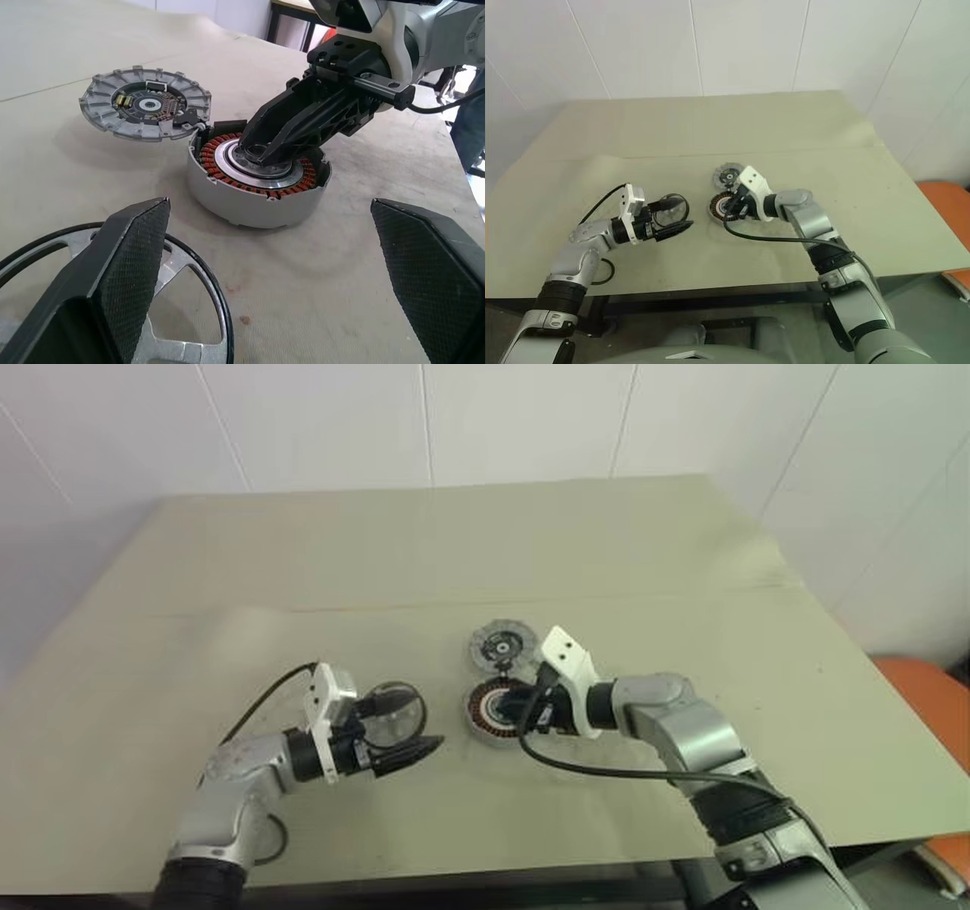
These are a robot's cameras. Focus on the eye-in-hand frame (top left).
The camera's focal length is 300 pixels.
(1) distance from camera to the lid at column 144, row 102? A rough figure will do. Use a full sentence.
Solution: In camera coordinates, the lid at column 144, row 102 has a depth of 8 inches.
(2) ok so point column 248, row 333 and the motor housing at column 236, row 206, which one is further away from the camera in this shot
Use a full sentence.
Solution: Depth comparison of point column 248, row 333 and the motor housing at column 236, row 206: the farther is the motor housing at column 236, row 206.
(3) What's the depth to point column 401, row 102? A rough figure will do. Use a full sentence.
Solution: The z-distance from the camera to point column 401, row 102 is 6 inches.
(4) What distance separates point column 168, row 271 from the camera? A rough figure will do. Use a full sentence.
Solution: Point column 168, row 271 sits 4 inches from the camera.
